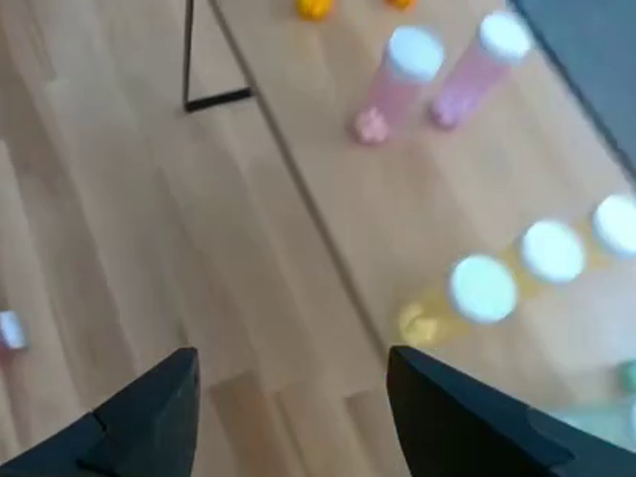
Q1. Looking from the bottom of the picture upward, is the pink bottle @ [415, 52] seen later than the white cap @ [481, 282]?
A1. Yes.

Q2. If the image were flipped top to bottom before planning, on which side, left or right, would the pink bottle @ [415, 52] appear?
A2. Right.

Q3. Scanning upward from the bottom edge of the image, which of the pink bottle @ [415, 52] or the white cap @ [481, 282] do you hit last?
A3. The pink bottle.

